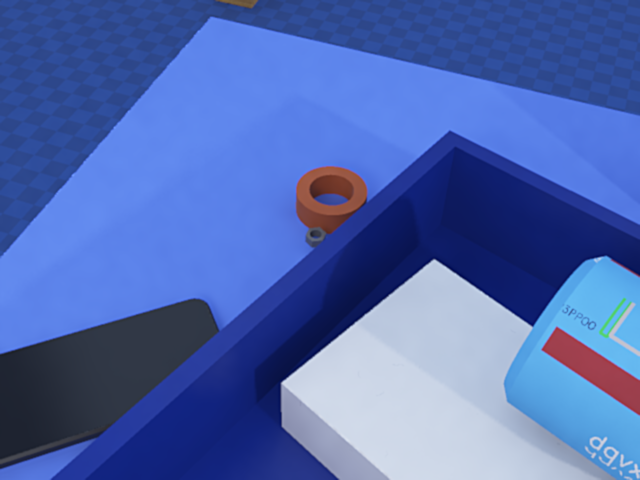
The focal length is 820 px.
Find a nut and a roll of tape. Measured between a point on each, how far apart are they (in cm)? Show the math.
Nut: at (315, 233), depth ≈ 57.5 cm
Roll of tape: at (329, 185), depth ≈ 60.2 cm
Gap across the image ≈ 3.7 cm
Depth gap = 60.2 - 57.5 = 2.7 cm
Straight-line distance = √(gap across the image² + depth gap²) = √(3.7² + 2.7²) = 4.6 cm
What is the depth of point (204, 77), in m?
0.70
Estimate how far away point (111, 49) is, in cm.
207.5
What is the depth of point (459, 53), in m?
2.10
